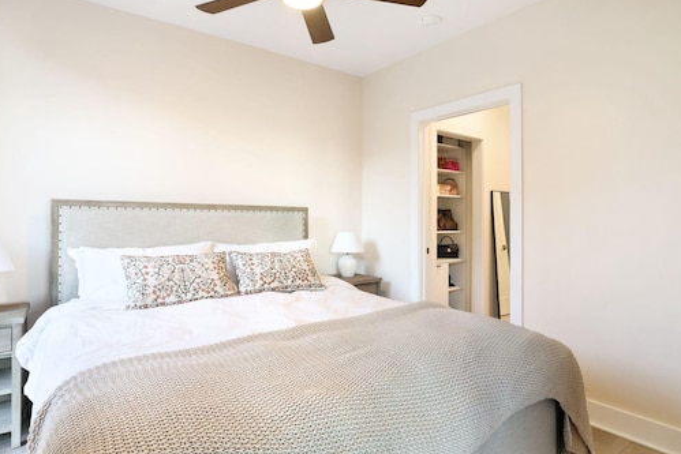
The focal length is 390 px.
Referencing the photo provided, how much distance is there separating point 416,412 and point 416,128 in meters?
2.83

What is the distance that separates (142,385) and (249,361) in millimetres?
338

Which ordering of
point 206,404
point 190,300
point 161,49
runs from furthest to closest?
1. point 161,49
2. point 190,300
3. point 206,404

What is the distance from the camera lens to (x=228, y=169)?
3.36 meters

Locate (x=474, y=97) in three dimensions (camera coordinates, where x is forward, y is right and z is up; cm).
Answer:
(309, 107, 103)

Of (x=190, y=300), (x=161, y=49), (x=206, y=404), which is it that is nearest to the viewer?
(x=206, y=404)

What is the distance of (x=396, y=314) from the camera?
2.07 meters

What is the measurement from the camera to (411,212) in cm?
368

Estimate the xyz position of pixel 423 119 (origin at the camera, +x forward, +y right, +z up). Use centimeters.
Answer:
(352, 76, 98)

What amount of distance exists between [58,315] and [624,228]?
3259 mm

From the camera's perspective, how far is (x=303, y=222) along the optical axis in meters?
3.71

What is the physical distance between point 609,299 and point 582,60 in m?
1.52

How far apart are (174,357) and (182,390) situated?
12.8 inches

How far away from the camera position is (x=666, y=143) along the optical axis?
216 centimetres

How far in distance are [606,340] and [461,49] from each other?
2.38 m

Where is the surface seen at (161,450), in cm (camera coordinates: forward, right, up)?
(89, -40, -51)

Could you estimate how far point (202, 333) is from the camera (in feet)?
5.89

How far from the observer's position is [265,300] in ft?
7.95

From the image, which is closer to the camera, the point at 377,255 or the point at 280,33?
the point at 280,33

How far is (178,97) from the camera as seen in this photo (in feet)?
10.1

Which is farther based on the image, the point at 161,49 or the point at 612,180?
the point at 161,49

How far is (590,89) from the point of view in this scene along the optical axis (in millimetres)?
2451
